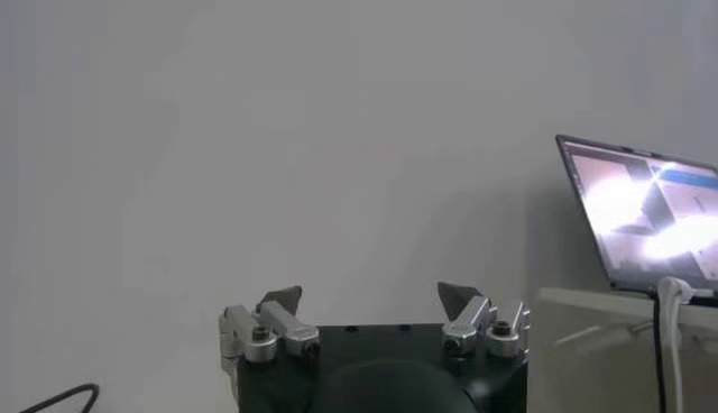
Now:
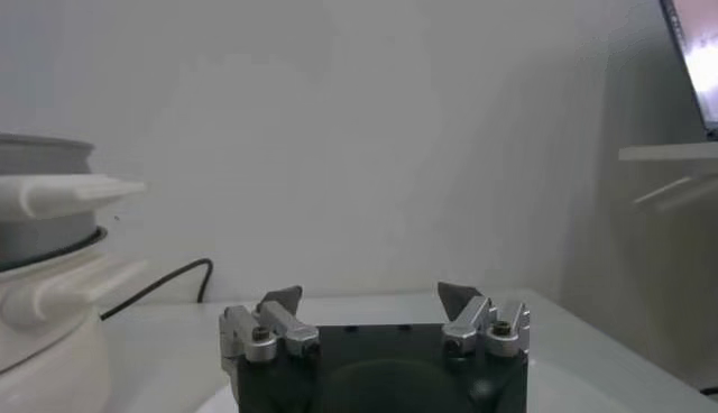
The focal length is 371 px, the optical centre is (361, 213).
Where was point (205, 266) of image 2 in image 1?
[89, 393]
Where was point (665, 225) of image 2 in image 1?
[590, 362]
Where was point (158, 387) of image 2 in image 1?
out of view
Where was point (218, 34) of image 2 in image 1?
[155, 146]
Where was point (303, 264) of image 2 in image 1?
[209, 393]
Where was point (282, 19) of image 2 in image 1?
[222, 139]
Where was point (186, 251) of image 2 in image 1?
[70, 373]
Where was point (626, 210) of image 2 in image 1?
[552, 346]
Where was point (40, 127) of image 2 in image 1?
out of view
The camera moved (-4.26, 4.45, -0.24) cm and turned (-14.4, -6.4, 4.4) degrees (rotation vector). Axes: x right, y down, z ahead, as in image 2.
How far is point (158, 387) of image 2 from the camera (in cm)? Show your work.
Match in image 1: out of view, so can't triangulate
Depth ≈ 33.9 cm
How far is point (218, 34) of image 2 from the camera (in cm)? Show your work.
Match in image 1: (155, 146)
Lens distortion: small
With the camera's turn undone = (155, 146) rotated by (14.4, 6.4, -4.4) degrees = (186, 65)
Disparity in x = 186 - 218 = -32 px
Pixels from centre = 186 - 361 = -175 px
Depth = (focal length * move right - pixels from centre * move ahead) / disparity = (371 * (-4.26) - (-175) * (-0.24)) / (-32) = (-1580.46 - 42) / (-32) = -1622.46 / (-32) = 50.7 cm
